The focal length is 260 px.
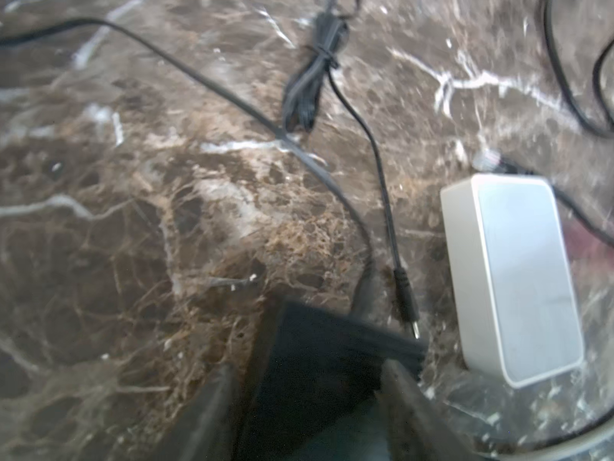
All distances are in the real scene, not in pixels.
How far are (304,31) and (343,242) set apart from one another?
112mm

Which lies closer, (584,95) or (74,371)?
(74,371)

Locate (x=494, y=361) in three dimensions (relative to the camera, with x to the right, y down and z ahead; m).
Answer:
(0.095, 0.062, 0.130)

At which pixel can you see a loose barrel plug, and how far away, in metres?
(406, 304), 0.138 metres

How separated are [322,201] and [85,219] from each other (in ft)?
0.32

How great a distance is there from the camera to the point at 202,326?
10.6 centimetres

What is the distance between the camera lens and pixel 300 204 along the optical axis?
0.13 meters

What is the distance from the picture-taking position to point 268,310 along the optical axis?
0.369 feet

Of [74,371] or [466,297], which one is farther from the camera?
[466,297]

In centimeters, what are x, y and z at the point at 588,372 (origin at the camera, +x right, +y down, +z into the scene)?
(19.9, 9.3, 18.0)

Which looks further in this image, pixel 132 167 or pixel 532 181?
pixel 532 181

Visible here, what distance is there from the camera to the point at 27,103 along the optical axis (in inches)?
3.87

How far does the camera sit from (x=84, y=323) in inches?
3.70

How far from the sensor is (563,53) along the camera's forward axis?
0.23m

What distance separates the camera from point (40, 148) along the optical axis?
0.10 m

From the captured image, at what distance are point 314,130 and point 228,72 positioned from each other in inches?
1.93

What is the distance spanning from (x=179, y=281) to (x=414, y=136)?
15.0 centimetres

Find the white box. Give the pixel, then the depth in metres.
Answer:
(514,275), 0.138 metres

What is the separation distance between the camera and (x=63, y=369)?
0.296ft
